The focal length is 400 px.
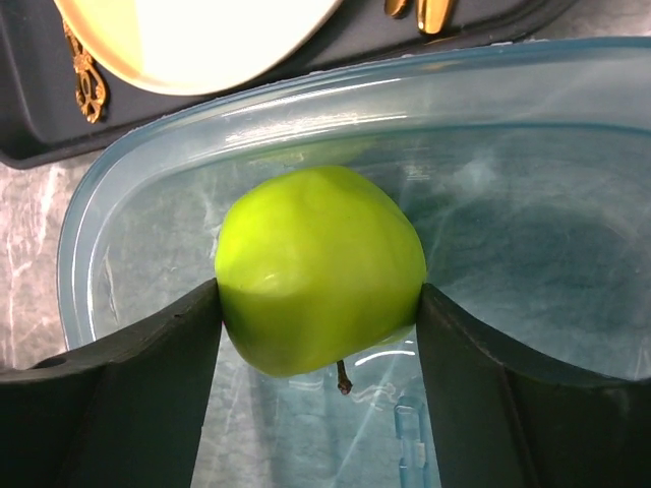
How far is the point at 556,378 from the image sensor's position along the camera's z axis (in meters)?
0.06

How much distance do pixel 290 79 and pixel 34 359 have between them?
319 millimetres

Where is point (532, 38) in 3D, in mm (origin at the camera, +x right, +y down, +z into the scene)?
(74, -76, 146)

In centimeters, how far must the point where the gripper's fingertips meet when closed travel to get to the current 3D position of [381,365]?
7.1

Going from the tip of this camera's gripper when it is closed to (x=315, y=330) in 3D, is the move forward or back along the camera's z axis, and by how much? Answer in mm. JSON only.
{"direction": "back", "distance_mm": 31}

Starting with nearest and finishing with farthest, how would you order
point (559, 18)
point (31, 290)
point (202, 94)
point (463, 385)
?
point (463, 385), point (559, 18), point (202, 94), point (31, 290)

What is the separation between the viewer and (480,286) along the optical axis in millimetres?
171

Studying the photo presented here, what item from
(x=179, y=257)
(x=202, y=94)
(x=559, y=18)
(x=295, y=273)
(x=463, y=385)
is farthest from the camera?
(x=179, y=257)

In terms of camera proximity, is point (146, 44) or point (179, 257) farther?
point (179, 257)

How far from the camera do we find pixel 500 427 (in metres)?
0.07

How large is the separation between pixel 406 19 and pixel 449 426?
15.0cm

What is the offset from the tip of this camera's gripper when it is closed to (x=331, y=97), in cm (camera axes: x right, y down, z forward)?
(0.4, -8.2, 2.4)

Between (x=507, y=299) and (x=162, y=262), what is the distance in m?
0.19

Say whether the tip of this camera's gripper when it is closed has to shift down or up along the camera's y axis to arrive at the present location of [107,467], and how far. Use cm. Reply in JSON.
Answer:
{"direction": "down", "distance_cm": 2.4}

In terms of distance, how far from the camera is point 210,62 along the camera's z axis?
18.9 centimetres

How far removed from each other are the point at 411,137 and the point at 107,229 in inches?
7.94

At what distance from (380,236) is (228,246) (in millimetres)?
50

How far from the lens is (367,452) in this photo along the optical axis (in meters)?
0.21

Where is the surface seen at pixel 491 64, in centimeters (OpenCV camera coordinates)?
(6.0, -6.7, 15.0)

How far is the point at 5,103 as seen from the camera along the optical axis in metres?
0.26

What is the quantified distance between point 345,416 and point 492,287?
0.11 meters

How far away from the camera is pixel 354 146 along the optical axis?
0.591 ft

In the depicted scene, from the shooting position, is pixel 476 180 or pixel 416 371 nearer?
pixel 476 180

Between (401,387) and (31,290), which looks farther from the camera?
(31,290)

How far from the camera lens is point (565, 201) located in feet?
0.50

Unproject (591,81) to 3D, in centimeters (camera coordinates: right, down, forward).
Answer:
(9.2, -5.7, 14.0)

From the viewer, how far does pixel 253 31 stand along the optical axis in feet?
0.58
